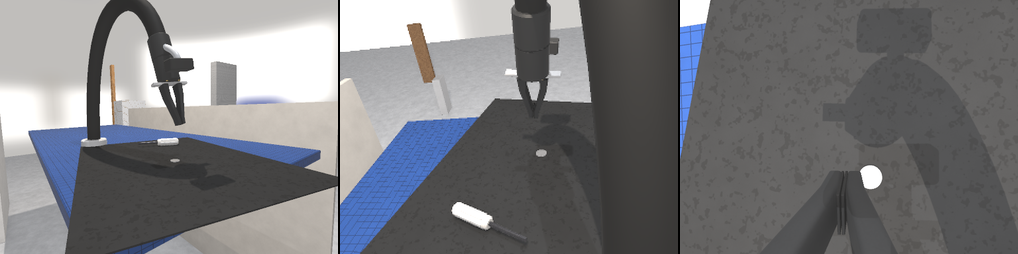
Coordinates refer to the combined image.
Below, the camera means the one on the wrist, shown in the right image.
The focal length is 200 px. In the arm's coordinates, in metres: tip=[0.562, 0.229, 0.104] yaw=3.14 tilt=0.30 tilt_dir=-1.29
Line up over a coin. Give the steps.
Coin: pixel (871, 176)
Going straight down, the gripper lands at: (860, 165)
Offset right in the image: about 0.011 m
Offset up in the image: about -0.012 m
Image right, in the arm's axes = (cos(yaw), sin(yaw)) = (cos(3.14), sin(3.14)) = (-1.000, 0.002)
Image up, in the arm's axes = (-sin(yaw), cos(yaw)) = (-0.002, -1.000)
Move = offset right * image right + offset up * image up = 0.011 * (-1.000, 0.002) + (-0.012) * (-0.002, -1.000) = (-0.011, 0.012) m
Target = tip + move = (0.562, 0.229) + (-0.011, 0.012) = (0.551, 0.241) m
Length of the move = sqrt((-0.011)^2 + 0.012^2) = 0.016 m
Lined up before moving (within 0.02 m)? 0.016 < 0.02, so yes
